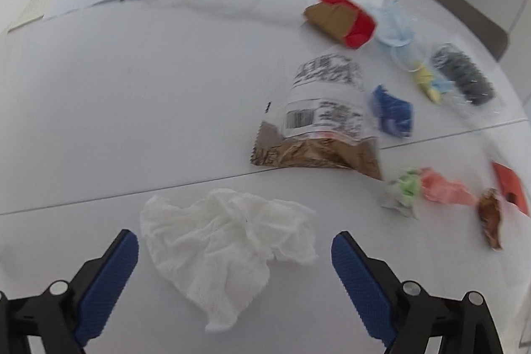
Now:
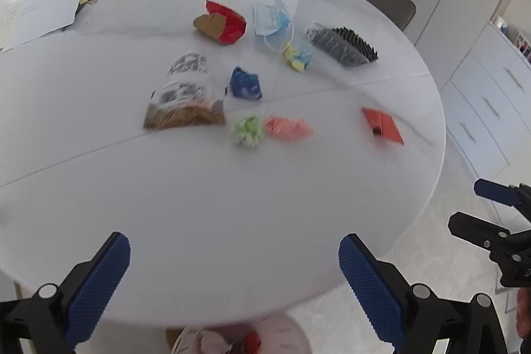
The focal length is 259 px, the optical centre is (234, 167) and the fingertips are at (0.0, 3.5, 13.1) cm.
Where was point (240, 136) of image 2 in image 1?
[404, 200]
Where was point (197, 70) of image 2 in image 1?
[350, 83]
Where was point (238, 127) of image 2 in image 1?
[403, 186]
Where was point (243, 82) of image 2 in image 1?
[393, 111]
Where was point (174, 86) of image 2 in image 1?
[312, 104]
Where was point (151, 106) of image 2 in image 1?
[266, 128]
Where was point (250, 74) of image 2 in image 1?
[400, 101]
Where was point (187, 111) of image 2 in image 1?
[322, 146]
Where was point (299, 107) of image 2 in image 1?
[442, 155]
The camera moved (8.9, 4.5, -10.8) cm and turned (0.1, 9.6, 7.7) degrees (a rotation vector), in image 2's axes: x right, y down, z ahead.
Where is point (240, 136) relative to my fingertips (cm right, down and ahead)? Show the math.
Match in image 1: (404, 200)
Lens distortion: too large to triangulate
Estimated depth ≈ 28.7 cm
Right of the camera = (x - centre x) × depth / focal length = (240 - 234) × 28.7 / 259 = 0.7 cm
Down from the camera = (y - centre y) × depth / focal length = (136 - 167) × 28.7 / 259 = -3.4 cm
From the fingertips = (right, down, depth) - fingertips = (0.7, -3.4, 28.7) - (0.0, 3.5, 13.1) = (0.7, -6.9, 15.6) cm
Is that point where the fingertips would close? no
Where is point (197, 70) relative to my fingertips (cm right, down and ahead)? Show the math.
Match in image 1: (350, 83)
Lens distortion: too large to triangulate
Estimated depth ≈ 28.4 cm
Right of the camera ≈ -4.3 cm
Down from the camera ≈ -11.4 cm
From the fingertips = (right, down, depth) - fingertips = (-4.3, -11.4, 28.4) - (0.0, 3.5, 13.1) = (-4.3, -14.9, 15.3) cm
Is that point where the fingertips would close? no
